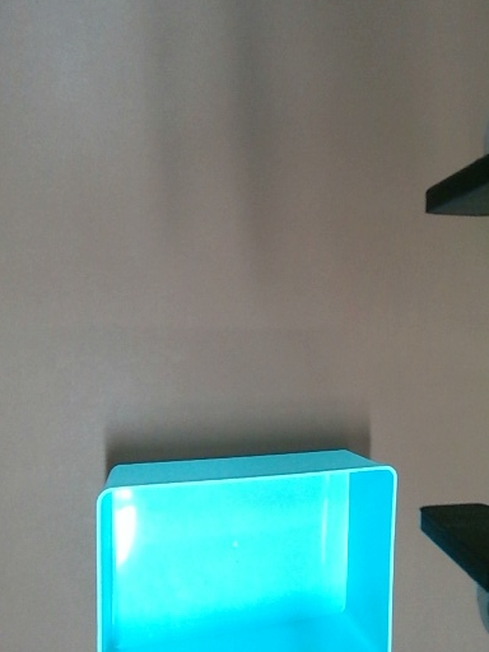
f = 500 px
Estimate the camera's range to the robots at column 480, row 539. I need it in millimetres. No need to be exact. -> 124 mm
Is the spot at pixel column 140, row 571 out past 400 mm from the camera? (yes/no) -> yes
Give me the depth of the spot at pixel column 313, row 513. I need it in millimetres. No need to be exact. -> 635 mm
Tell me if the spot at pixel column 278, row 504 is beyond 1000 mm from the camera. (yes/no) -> no
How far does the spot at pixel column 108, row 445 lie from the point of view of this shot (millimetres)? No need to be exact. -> 575 mm
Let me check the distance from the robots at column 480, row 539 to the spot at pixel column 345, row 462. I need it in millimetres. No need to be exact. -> 473 mm
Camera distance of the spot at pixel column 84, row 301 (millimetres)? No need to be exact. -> 563 mm
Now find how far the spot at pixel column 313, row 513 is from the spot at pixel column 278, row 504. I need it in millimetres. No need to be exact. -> 51 mm
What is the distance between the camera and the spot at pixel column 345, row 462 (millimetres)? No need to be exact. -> 581 mm
